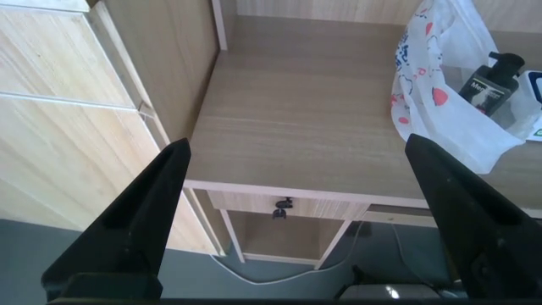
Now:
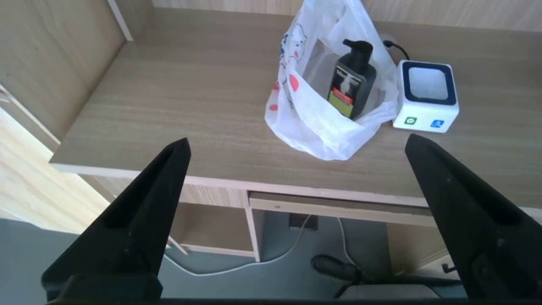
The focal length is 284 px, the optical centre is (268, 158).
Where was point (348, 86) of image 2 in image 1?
[484, 99]
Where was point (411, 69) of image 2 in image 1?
[537, 80]
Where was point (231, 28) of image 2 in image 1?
[321, 36]
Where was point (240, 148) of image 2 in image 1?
[371, 162]
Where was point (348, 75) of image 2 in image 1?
[487, 88]
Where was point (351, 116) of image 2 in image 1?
hidden
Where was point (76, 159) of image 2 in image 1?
[207, 175]
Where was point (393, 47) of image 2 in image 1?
hidden
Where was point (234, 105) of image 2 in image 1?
[350, 117]
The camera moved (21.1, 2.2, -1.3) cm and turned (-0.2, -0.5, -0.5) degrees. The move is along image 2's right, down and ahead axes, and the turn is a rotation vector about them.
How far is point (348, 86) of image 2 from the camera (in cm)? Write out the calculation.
In image 1: (484, 99)
Lens distortion: small
Without the rotation = (484, 99) rotated by (0.2, 0.5, 0.5) degrees = (489, 99)
Shift in x = 489 - 348 = 141 px
Pixels from centre = 489 - 268 = 221 px
Depth = (focal length * move right - pixels from centre * move ahead) / shift = (284 * 21.1 - 221 * (-1.3)) / 141 = (5992.4 - (-287.3)) / 141 = 6279.7 / 141 = 44.5 cm
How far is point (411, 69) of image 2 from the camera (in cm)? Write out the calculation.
In image 1: (537, 80)
Lens distortion: small
Without the rotation = (537, 80) rotated by (0.2, 0.5, 0.5) degrees = (543, 81)
Shift in x = 543 - 411 = 132 px
Pixels from centre = 543 - 268 = 275 px
Depth = (focal length * move right - pixels from centre * move ahead) / shift = (284 * 21.1 - 275 * (-1.3)) / 132 = (5992.4 - (-357.5)) / 132 = 6349.9 / 132 = 48.1 cm
